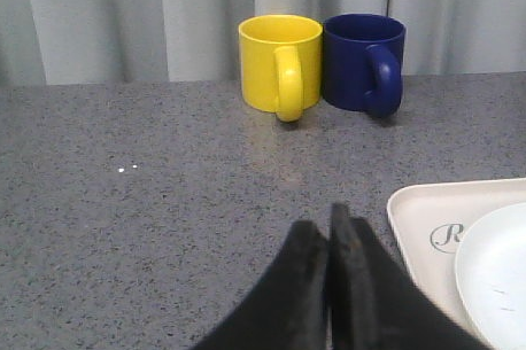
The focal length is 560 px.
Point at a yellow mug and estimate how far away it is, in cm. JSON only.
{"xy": [278, 44], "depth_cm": 56.0}
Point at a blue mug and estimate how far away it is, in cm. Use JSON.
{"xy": [363, 44], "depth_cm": 56.6}
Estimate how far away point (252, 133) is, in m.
0.559
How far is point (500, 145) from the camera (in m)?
0.549
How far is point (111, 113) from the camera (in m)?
0.591
